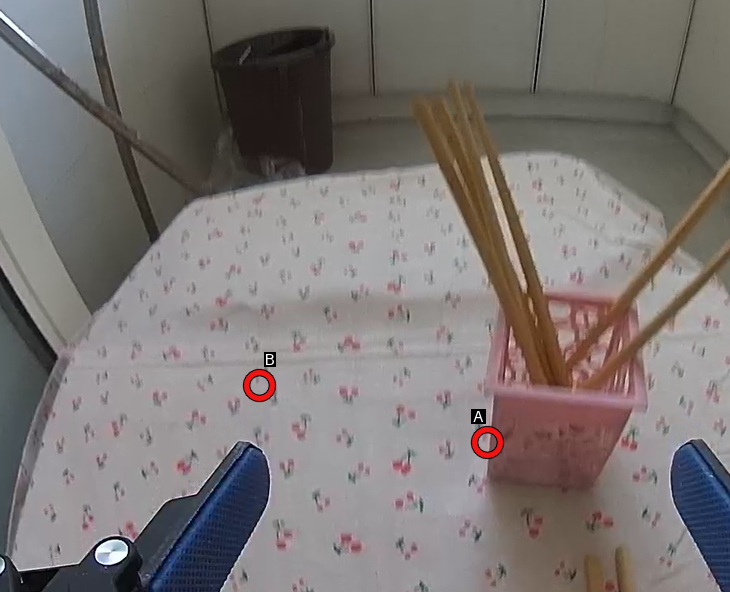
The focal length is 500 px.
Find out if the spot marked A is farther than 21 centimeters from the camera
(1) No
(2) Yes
(2) Yes
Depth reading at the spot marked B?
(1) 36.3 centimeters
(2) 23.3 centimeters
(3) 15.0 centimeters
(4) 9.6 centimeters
(1) 36.3 centimeters
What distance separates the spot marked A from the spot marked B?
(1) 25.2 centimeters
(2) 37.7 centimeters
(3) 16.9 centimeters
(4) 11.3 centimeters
(3) 16.9 centimeters
